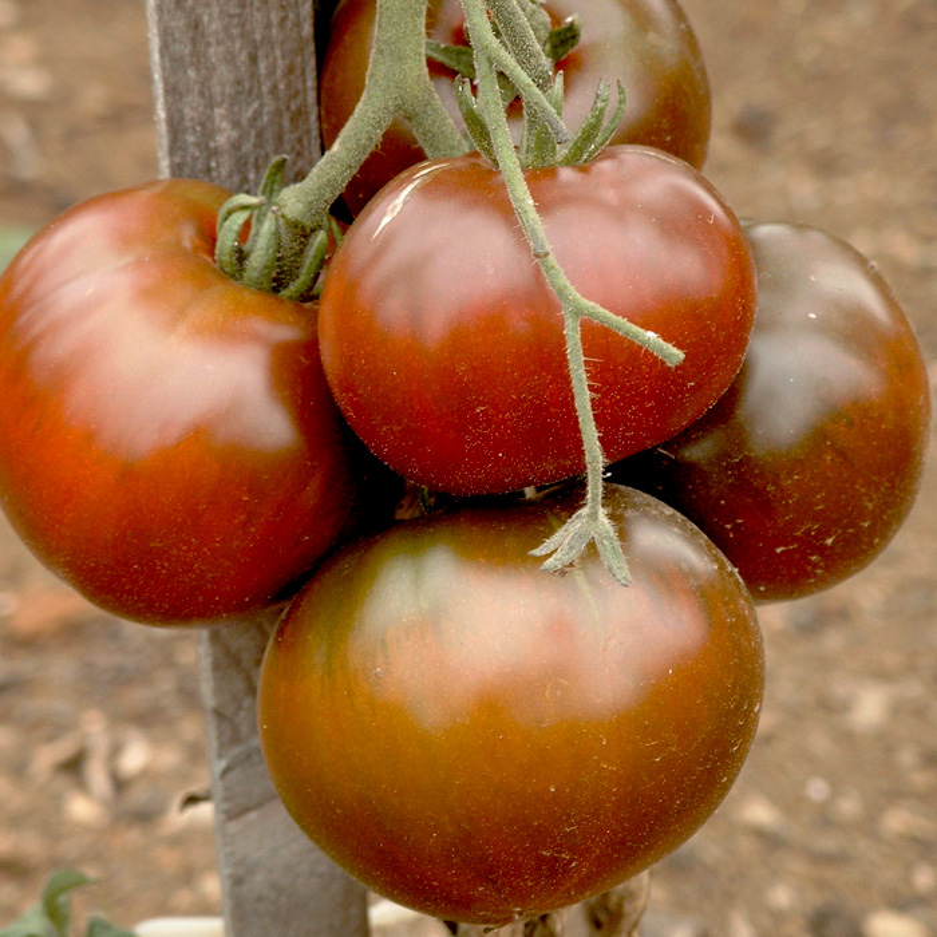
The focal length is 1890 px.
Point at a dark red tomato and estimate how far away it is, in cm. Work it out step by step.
Pixel: (512, 707)
Edges: (267, 759), (760, 655)
Apparent size = sqrt((760 - 267)^2 + (759 - 655)^2) = 504 px
Actual size: about 7.6 cm
Depth = focal length * actual size / apparent size = 1890 * 7.6 / 504 = 28.5 cm
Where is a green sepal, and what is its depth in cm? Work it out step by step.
Pixel: (267, 196)
Edges: (248, 253), (281, 155)
Apparent size = sqrt((281 - 248)^2 + (253 - 155)^2) = 103 px
Actual size: about 1.7 cm
Depth = focal length * actual size / apparent size = 1890 * 1.7 / 103 = 31.2 cm
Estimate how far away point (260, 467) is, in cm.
29.0
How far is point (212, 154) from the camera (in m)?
0.34
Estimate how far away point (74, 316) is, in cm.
29.1
